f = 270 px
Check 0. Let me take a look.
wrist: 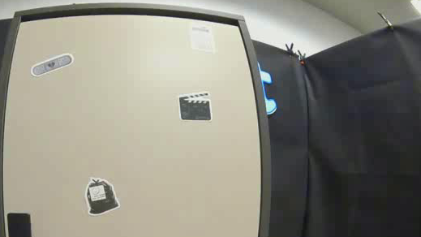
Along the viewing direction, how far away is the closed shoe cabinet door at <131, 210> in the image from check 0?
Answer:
0.289 m.
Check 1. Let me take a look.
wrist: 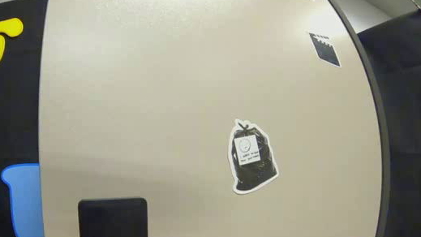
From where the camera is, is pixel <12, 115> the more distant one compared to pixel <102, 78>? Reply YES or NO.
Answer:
YES.
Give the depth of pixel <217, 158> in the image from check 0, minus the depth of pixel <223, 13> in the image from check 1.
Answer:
0.152 m.
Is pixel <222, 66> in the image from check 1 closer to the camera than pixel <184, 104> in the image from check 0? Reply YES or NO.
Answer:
YES.
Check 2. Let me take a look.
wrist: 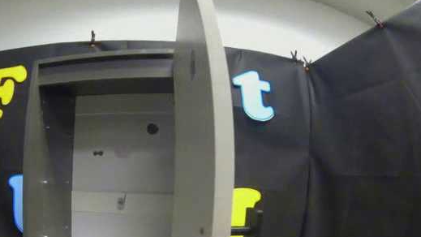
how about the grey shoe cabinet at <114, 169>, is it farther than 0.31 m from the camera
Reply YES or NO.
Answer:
YES.
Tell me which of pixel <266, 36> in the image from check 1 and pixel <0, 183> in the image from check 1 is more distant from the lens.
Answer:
Pixel <0, 183> in the image from check 1.
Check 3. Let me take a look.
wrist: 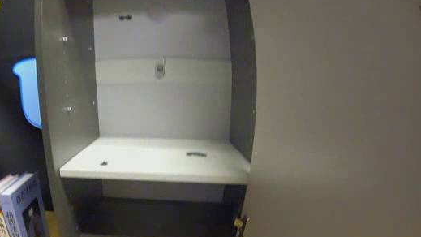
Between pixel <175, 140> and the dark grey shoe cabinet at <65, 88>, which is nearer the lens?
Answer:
The dark grey shoe cabinet at <65, 88>.
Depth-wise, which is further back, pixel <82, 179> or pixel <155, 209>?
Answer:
Pixel <155, 209>.
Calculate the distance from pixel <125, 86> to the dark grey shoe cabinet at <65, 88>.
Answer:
0.217 m.
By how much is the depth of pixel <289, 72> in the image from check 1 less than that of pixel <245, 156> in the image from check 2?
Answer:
0.881 m.
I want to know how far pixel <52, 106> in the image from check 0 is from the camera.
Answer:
0.295 m.
